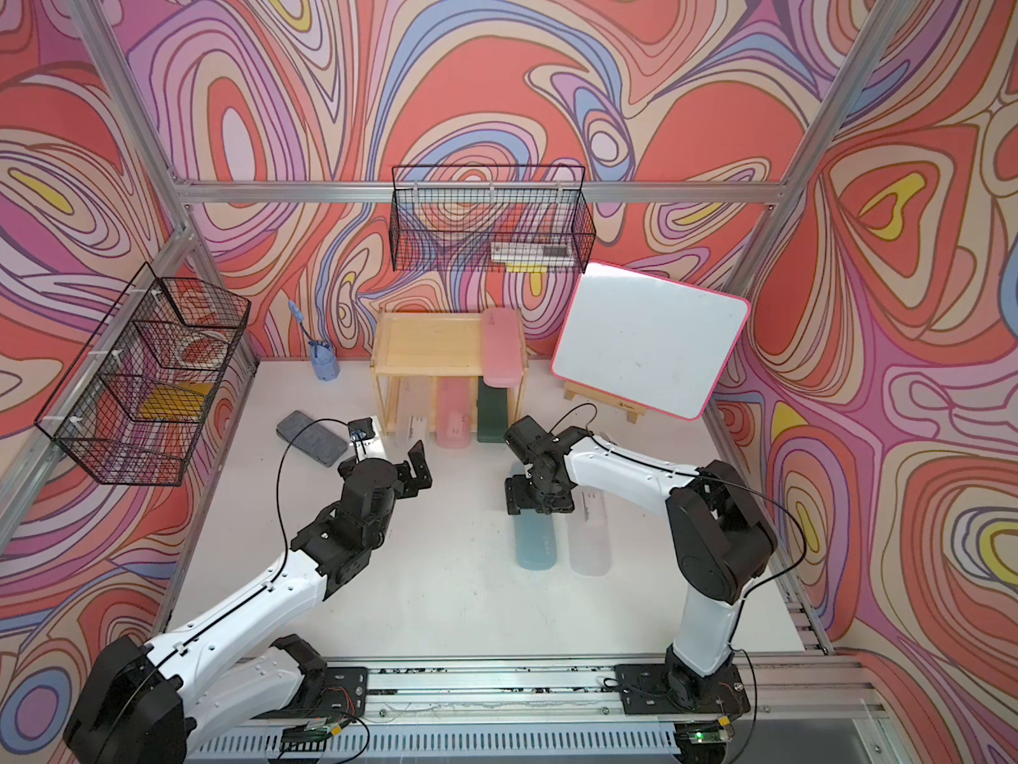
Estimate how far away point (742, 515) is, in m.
0.509
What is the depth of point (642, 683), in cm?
75.2
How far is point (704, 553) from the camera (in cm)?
49.0
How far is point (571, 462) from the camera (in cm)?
65.5
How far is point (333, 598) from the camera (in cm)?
58.3
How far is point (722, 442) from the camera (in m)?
1.095
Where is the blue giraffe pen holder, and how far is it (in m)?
(326, 365), 1.147 m
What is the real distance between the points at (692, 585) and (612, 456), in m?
0.173
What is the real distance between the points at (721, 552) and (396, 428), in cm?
70.2
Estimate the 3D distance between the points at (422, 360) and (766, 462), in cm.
77.0
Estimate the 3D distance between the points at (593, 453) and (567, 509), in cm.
24.7
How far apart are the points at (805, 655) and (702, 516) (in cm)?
56.2
